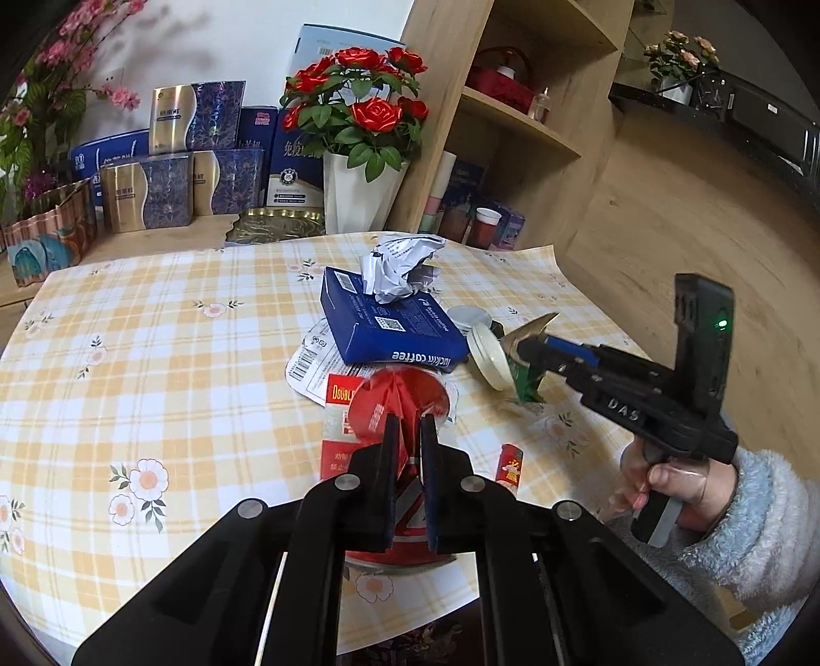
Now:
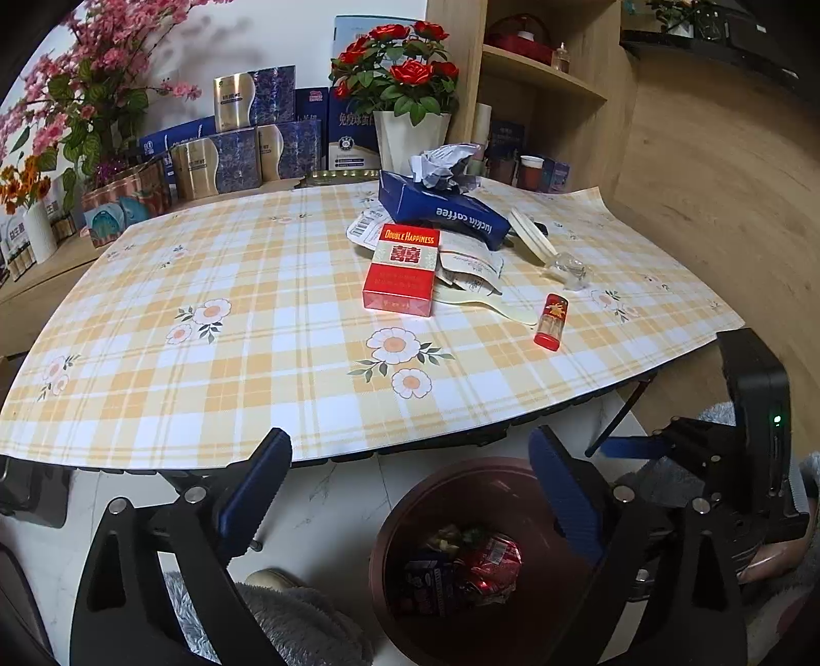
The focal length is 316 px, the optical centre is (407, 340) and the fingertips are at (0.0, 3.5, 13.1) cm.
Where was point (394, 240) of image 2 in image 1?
[344, 401]
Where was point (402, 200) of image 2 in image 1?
[353, 339]
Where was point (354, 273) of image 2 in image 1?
[298, 429]
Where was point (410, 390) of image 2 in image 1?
[374, 593]
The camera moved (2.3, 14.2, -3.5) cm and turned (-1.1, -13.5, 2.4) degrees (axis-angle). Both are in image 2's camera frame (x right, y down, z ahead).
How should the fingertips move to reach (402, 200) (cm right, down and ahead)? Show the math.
Match in image 1: (353, 339)
Lens distortion: too large to triangulate
Depth by eye ~ 30.9 cm
Right of the camera ~ -0.5 cm
Down from the camera ~ -14.8 cm
Offset = (right, down, depth) - fingertips = (-0.5, -14.8, 30.9) - (0.0, 3.5, 13.1) = (-0.5, -18.3, 17.8) cm
Would the fingertips close on that exact spot? no
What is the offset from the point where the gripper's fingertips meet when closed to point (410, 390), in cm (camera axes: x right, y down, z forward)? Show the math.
Match in image 1: (374, 593)
Lens distortion: too large to triangulate
Depth by eye ~ 20.7 cm
Right of the camera = (x - centre x) * depth / focal length = (410 - 407) * 20.7 / 316 = 0.2 cm
Down from the camera = (y - centre y) * depth / focal length = (390 - 340) * 20.7 / 316 = 3.3 cm
Offset = (right, down, depth) - fingertips = (0.2, 3.3, 20.7) - (0.0, 3.5, 13.1) = (0.2, -0.2, 7.6) cm
Would the fingertips close on that exact spot? no
